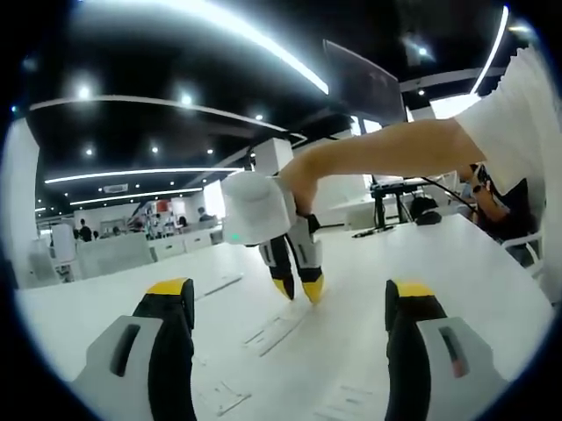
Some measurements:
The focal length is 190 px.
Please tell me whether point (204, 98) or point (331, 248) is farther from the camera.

point (204, 98)

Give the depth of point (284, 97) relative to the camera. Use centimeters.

277.0

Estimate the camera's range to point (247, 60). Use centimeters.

177.4

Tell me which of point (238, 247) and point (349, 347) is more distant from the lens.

point (238, 247)

